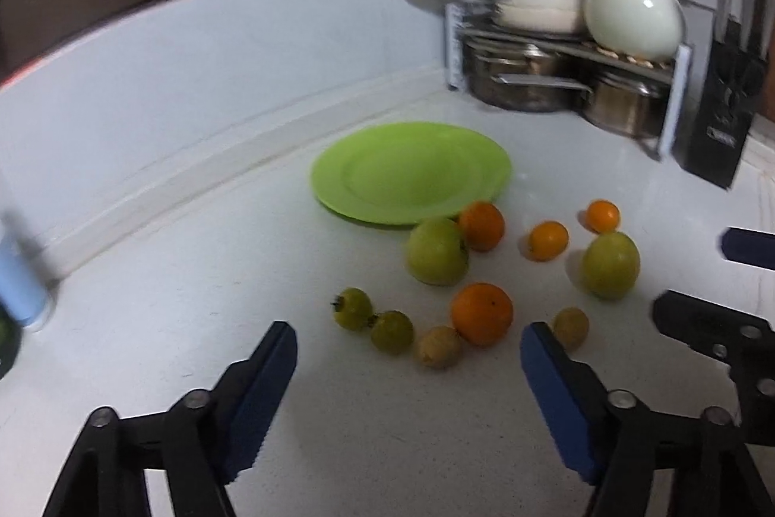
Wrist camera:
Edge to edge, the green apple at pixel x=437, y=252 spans 1.8 inches.
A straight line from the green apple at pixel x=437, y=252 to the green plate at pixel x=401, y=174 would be 6.9 inches long.
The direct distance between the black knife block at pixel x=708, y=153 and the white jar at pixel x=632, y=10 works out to 8.5 inches.
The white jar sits 13.5 inches from the camera.
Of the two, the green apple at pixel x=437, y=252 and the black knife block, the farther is the black knife block.
